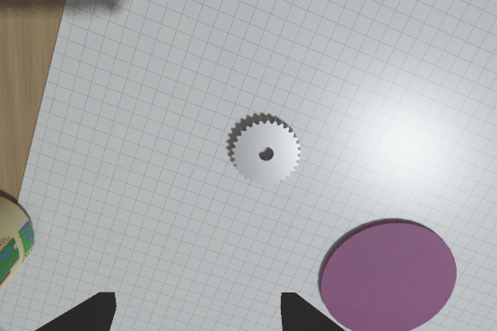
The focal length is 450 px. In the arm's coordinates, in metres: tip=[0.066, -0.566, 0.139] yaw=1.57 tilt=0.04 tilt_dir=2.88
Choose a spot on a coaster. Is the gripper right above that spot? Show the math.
Coaster: at (388, 277)
Going straight down, the gripper lands at: (221, 121)
Error right in the image: about 0.105 m
Error up in the image: about -0.102 m
Image right, in the arm's axes = (cos(yaw), sin(yaw)) = (cos(1.57), sin(1.57)) = (0.001, 1.000)
Image up, in the arm's axes = (-sin(yaw), cos(yaw)) = (-1.000, 0.001)
Move = error right * image right + error up * image up = 0.105 * (0.001, 1.000) + (-0.102) * (-1.000, 0.001) = (0.102, 0.105) m
Goal = tip + move = (0.066, -0.566) + (0.102, 0.105) = (0.168, -0.461) m
Length of the move = sqrt(0.102^2 + 0.105^2) = 0.146 m
Lined up (within 0.02 m)? 0.146 >= 0.02, so no
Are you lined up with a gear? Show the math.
Gear: at (259, 140)
Going straight down, the gripper lands at: (221, 121)
Error right in the image: about 0.021 m
Error up in the image: about -0.009 m
Image right, in the arm's axes = (cos(yaw), sin(yaw)) = (cos(1.57), sin(1.57)) = (0.001, 1.000)
Image up, in the arm's axes = (-sin(yaw), cos(yaw)) = (-1.000, 0.001)
Move = error right * image right + error up * image up = 0.021 * (0.001, 1.000) + (-0.009) * (-1.000, 0.001) = (0.009, 0.021) m
Goal = tip + move = (0.066, -0.566) + (0.009, 0.021) = (0.075, -0.545) m
Length of the move = sqrt(0.009^2 + 0.021^2) = 0.023 m
Lined up (within 0.02 m)? 0.023 >= 0.02, so no
